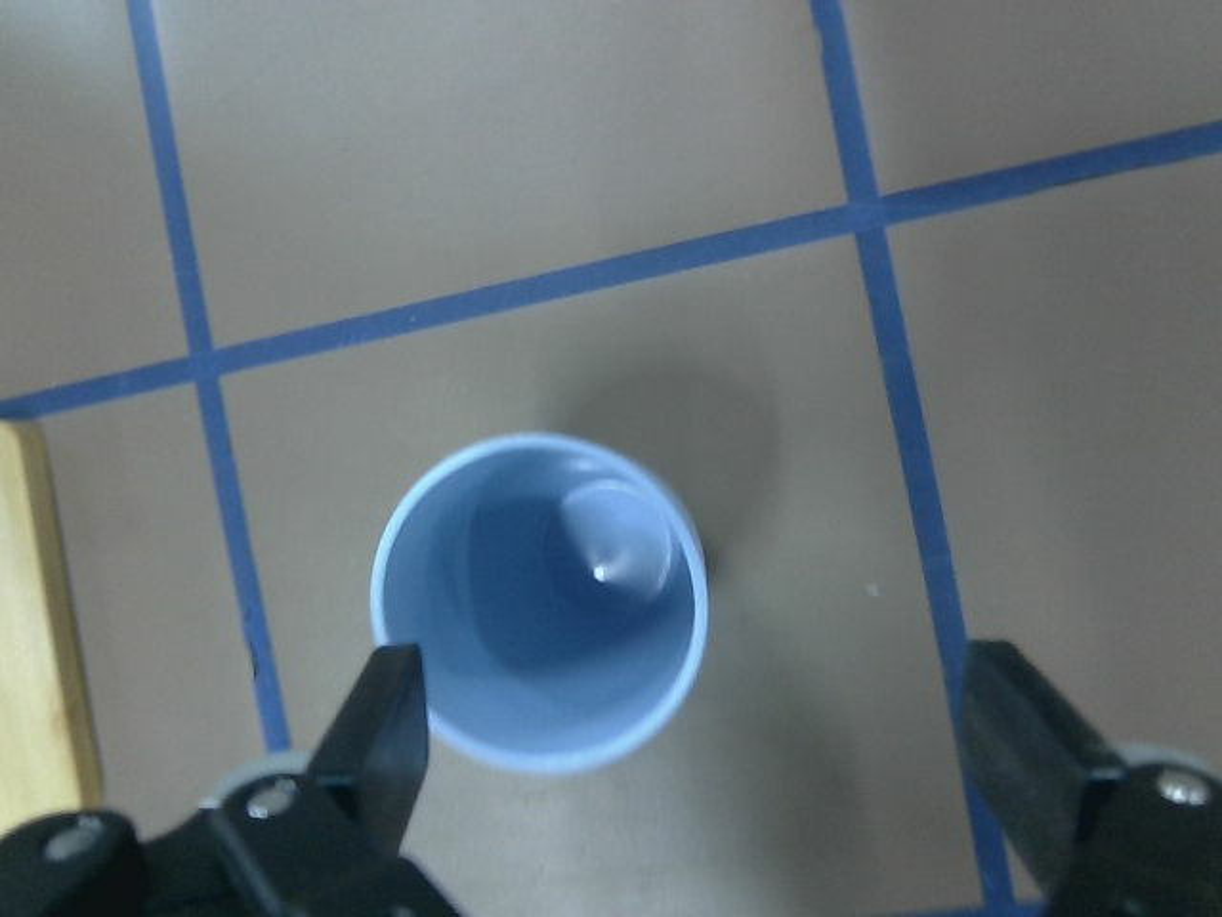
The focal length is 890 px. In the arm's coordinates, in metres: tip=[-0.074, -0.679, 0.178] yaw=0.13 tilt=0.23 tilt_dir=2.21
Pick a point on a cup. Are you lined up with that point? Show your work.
Cup: pixel (541, 564)
Going straight down, the gripper lands at: (719, 565)
Error right in the image ≈ -0.059 m
Error up in the image ≈ 0.002 m
Image right, in the arm's axes = (cos(yaw), sin(yaw)) = (cos(0.13), sin(0.13)) = (0.992, 0.130)
Image up, in the arm's axes = (-sin(yaw), cos(yaw)) = (-0.130, 0.992)
Move = error right × image right + error up × image up = -0.059 × (0.992, 0.130) + 0.002 × (-0.130, 0.992) = (-0.059, -0.006) m
Target = tip + move = (-0.074, -0.679) + (-0.059, -0.006) = (-0.133, -0.685) m
Length of the move = √((-0.059)² + (-0.006)²) = 0.059 m
Lined up (within 0.02 m)? 0.059 ≥ 0.02, so no
